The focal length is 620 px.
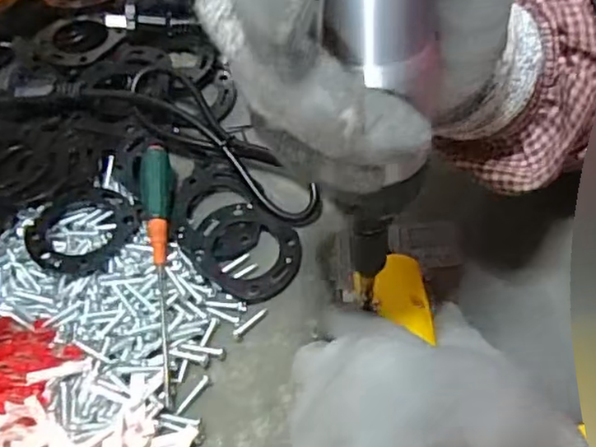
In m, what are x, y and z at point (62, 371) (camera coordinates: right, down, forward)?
(-0.113, 0.072, 0.309)

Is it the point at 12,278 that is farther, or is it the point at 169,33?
the point at 169,33

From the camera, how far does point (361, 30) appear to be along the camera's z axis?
0.532ft

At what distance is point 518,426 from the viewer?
197mm

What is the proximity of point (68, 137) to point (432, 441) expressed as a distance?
294mm

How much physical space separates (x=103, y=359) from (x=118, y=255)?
59 millimetres

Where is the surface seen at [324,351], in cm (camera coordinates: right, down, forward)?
(1.1, 5.2, 25.1)

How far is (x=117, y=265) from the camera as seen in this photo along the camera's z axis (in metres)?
0.34

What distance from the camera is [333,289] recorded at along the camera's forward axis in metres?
0.33

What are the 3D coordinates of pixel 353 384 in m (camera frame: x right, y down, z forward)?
(0.020, 0.058, 0.222)

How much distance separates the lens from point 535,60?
0.23 meters

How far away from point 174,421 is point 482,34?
0.22 meters

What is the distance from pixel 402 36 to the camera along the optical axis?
0.16 m

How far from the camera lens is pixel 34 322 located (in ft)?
1.08

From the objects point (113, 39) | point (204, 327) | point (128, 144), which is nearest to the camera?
point (204, 327)

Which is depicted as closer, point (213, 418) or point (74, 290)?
point (213, 418)

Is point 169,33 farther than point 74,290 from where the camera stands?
Yes

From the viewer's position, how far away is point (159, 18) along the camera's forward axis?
17.11 inches

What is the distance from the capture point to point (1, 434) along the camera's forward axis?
283 mm

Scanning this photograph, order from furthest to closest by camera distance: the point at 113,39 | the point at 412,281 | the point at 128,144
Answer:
the point at 113,39 → the point at 128,144 → the point at 412,281

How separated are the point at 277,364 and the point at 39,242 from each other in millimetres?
146

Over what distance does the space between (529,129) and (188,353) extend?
196 millimetres

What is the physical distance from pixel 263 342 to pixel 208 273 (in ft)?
0.16
